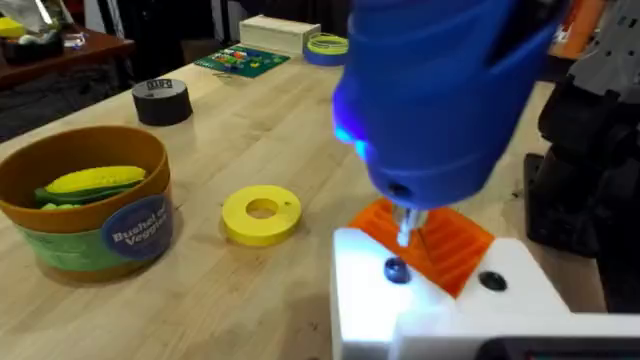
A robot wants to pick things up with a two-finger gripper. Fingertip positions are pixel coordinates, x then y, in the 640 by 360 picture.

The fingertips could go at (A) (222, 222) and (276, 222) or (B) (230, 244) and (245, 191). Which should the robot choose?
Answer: B

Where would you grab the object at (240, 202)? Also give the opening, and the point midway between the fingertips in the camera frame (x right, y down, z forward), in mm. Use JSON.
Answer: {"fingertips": [[213, 218], [266, 216]], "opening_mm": 60, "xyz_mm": [-88, 38, 416]}

